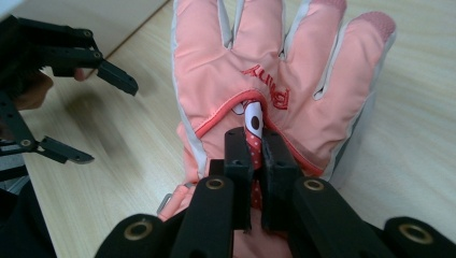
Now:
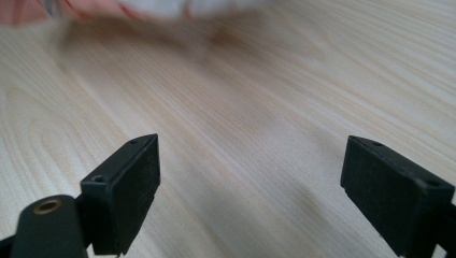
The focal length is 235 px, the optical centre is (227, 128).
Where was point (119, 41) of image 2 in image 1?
hidden
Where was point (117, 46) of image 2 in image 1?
hidden
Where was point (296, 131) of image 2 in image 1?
out of view
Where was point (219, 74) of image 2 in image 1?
hidden
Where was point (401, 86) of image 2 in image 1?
out of view
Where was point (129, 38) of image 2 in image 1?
hidden
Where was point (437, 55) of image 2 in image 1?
out of view
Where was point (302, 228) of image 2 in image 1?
out of view
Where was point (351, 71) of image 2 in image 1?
[436, 211]
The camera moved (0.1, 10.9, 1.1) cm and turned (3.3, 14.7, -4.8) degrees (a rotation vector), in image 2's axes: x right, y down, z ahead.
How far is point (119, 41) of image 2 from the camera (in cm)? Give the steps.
In image 1: hidden, so can't triangulate
Depth by eye: about 18.1 cm
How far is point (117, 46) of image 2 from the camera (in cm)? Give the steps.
In image 1: hidden, so can't triangulate
Depth by eye: about 17.8 cm
